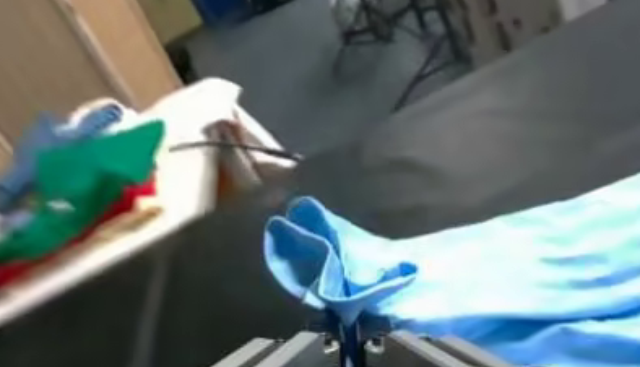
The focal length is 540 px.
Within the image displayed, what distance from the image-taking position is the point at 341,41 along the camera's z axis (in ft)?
12.60

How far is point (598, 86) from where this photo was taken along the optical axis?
1.331ft

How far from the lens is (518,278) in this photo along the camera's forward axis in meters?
0.26

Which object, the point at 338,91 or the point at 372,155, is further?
the point at 338,91

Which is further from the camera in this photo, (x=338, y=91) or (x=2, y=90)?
(x=338, y=91)

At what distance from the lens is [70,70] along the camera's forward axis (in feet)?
6.22

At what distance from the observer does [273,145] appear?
3.806 ft

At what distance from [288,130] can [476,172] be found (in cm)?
261.7

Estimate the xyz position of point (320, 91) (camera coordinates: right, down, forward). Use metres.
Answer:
(0.005, -0.548, 3.221)

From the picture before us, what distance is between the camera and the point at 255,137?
1.13m

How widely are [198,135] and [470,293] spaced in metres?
0.60

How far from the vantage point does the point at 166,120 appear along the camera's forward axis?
91.8 centimetres

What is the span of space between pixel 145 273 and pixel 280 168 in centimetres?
64.4

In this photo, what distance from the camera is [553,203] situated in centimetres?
32.9

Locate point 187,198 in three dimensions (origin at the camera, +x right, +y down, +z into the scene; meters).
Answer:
(-0.154, 0.018, 0.622)

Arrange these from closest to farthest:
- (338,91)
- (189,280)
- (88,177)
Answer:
(189,280), (88,177), (338,91)

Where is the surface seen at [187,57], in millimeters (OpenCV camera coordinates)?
(-1249, -1185, 5077)

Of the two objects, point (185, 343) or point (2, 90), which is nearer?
point (185, 343)

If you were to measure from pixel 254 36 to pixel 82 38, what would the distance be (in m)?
3.67

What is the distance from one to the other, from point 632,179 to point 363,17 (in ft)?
11.61

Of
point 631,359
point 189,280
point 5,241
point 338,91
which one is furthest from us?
point 338,91

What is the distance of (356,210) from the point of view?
0.42 m

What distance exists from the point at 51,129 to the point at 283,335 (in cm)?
77.4
